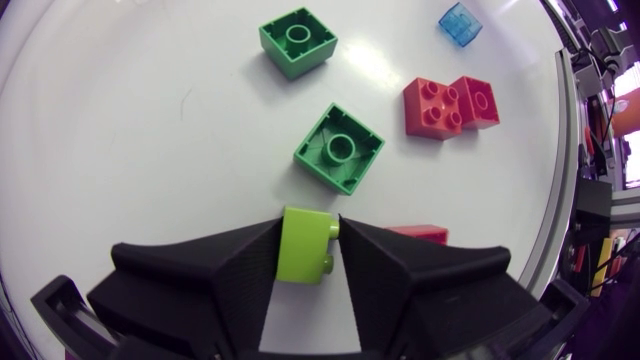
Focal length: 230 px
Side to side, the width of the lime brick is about 2 cm.
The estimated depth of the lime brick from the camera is 9 cm.
